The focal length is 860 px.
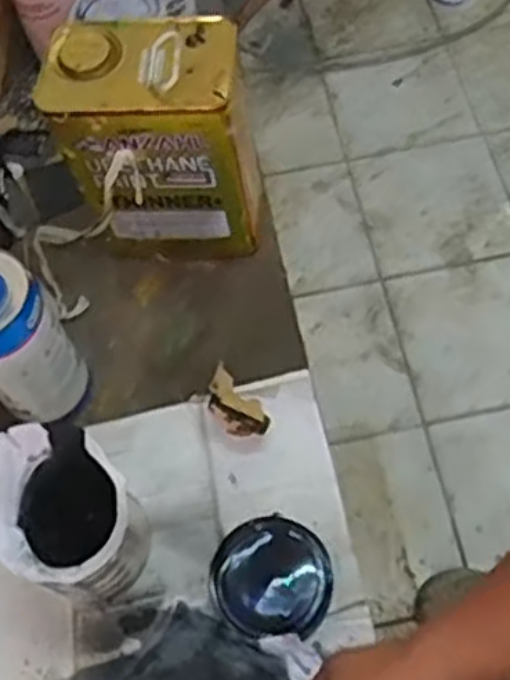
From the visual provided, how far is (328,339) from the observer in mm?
1606

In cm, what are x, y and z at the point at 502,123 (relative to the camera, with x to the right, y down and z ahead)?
(52.8, -46.0, 177.6)

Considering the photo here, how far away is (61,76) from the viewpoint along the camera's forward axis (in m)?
0.714

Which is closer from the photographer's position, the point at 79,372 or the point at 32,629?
the point at 32,629

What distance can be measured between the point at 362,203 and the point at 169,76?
1061 mm

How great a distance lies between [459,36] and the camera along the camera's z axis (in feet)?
6.396

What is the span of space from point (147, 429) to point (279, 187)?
3.444ft

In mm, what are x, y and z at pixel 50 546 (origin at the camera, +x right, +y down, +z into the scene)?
(-170, 170, 741)

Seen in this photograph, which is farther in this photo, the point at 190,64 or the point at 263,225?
the point at 263,225

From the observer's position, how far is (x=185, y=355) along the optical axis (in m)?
0.868

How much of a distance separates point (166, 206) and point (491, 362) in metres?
0.907

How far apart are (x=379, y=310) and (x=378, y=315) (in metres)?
0.013

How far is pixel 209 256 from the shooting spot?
0.896 metres

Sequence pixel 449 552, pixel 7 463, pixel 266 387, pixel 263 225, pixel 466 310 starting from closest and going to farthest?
pixel 7 463
pixel 266 387
pixel 263 225
pixel 449 552
pixel 466 310

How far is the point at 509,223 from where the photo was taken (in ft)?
5.628

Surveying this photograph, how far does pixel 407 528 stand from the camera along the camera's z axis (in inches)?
59.20

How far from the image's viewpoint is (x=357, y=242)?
1684mm

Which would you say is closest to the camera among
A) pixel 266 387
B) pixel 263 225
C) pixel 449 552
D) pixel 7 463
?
pixel 7 463

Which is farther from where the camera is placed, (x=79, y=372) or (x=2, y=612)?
(x=79, y=372)

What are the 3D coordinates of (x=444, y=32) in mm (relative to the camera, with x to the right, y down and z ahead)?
(449, -727, 1953)

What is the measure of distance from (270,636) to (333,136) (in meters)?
1.276

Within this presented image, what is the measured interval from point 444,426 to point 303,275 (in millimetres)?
406

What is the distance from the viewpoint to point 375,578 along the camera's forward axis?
145.1 cm
